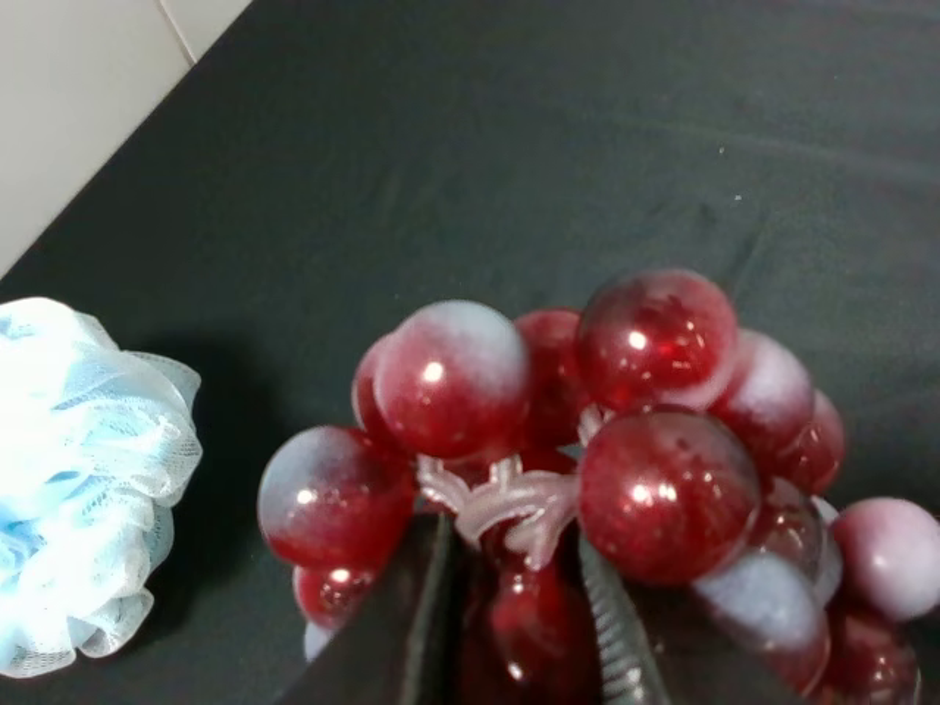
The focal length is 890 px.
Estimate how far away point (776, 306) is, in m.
0.391
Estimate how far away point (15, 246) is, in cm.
48.7
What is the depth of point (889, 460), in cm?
34.8
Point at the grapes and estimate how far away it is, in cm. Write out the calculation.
Location: (646, 485)
Opposite edges: (669, 413), (669, 585)
Apparent size = 585 - 413 = 172 px
True size ≈ 1.8 cm
Depth = focal length * true size / apparent size = 890 * 1.8 / 172 = 9.3 cm
